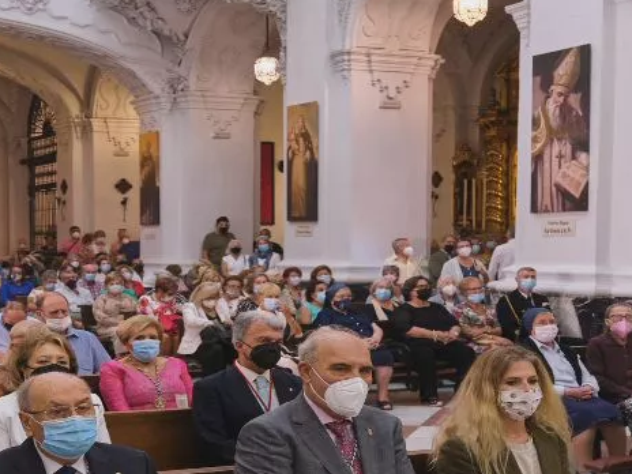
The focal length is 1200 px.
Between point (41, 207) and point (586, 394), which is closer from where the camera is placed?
point (586, 394)

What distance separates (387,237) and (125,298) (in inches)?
188

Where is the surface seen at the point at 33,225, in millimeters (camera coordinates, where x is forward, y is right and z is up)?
(27245, -6477, 262)

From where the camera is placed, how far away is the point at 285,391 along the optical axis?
5.44 meters

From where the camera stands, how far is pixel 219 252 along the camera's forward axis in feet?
59.9

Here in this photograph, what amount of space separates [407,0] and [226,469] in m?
11.8

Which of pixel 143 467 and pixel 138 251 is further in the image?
pixel 138 251

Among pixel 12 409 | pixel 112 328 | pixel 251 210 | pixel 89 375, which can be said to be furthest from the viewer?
pixel 251 210

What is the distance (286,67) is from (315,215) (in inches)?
86.1

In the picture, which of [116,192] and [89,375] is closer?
[89,375]

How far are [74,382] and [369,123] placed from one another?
1203 cm

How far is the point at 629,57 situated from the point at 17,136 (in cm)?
1930

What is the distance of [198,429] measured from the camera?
206 inches

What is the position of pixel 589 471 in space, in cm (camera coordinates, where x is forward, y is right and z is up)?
(728, 165, -142)

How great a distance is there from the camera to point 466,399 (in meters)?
4.06

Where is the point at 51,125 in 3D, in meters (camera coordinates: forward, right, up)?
(25.89, -5.74, 2.39)

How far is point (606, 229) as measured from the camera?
11.3 meters

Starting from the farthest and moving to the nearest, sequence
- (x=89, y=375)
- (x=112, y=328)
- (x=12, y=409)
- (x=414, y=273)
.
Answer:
1. (x=414, y=273)
2. (x=112, y=328)
3. (x=89, y=375)
4. (x=12, y=409)

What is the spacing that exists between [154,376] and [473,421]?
8.66ft

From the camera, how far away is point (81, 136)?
23291 millimetres

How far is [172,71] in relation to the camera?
1903cm

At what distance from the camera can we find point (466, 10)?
1296 cm

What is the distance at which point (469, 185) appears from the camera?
21.0 m
